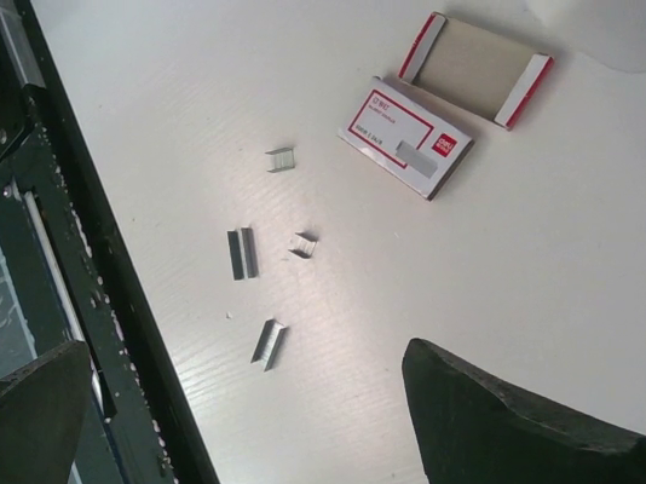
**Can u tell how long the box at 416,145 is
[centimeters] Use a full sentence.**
In the real world, the longest dimension of the box at 416,145 is about 6.4 cm.

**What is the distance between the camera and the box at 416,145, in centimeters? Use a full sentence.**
The distance between the lens and the box at 416,145 is 28.4 cm.

